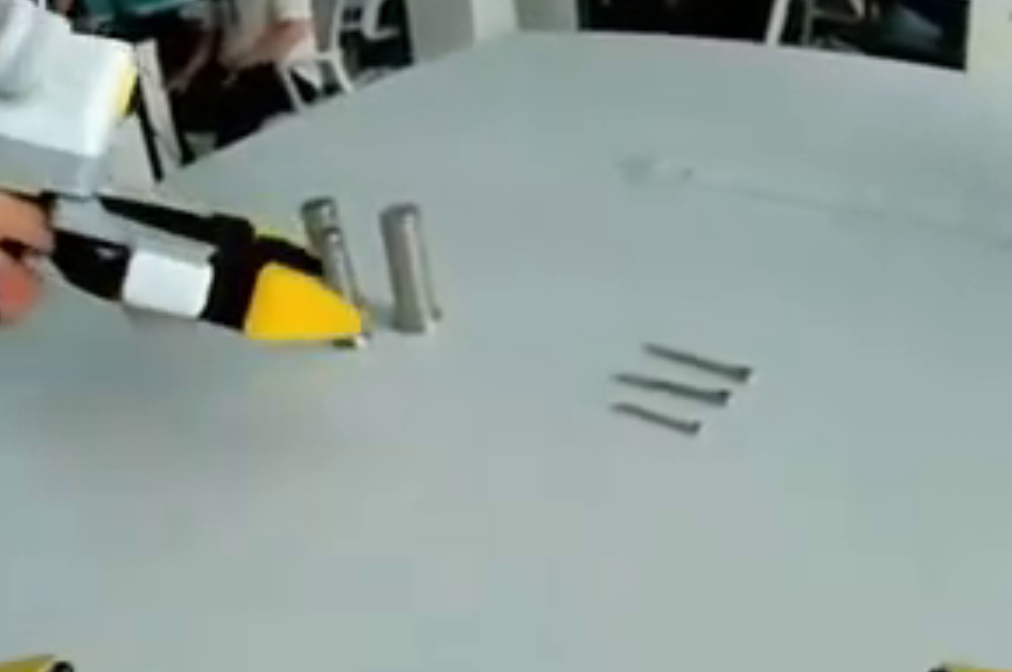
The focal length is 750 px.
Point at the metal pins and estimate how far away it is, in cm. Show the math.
Position in the image: (407, 260)
Edge pixels: (402, 203), (417, 335)
Size in the image = sqrt((417 - 402)^2 + (335 - 203)^2) = 133 px
Physical size: about 6.9 cm
Depth = focal length * physical size / size in the image = 750 * 6.9 / 133 = 38.9 cm
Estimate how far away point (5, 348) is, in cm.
43.3
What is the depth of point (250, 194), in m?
0.609
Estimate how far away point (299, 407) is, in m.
0.342
